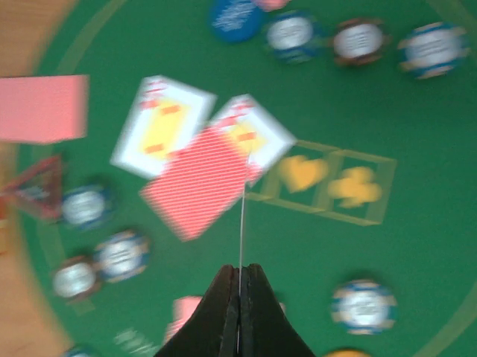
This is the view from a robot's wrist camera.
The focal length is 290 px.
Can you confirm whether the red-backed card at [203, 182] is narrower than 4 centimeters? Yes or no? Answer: no
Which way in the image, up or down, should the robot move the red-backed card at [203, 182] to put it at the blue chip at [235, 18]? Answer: up
